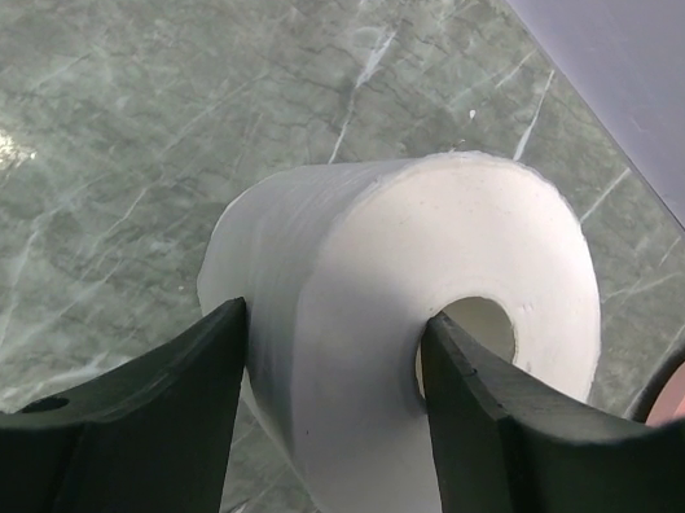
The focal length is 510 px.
What depth does the camera see the point at (52, 242) at?
[A] 0.392 m [B] 0.178 m [C] 0.081 m
B
Which lies at the greater depth: the point at (513, 69) or the point at (650, 283)?
[A] the point at (513, 69) [B] the point at (650, 283)
B
As seen in the photo, which lies farther from the camera: the point at (444, 105) or the point at (110, 86)?
[A] the point at (110, 86) [B] the point at (444, 105)
B
how far is it the point at (510, 333) to the point at (650, 283)
[A] 0.262 m [B] 1.054 m [C] 0.525 m [D] 2.115 m
A
What's the camera depth reading for the point at (383, 491)?
[A] 0.131 m [B] 0.079 m
A
What is the depth value of the point at (510, 333)?
[A] 0.557 m [B] 0.283 m [C] 0.144 m
C
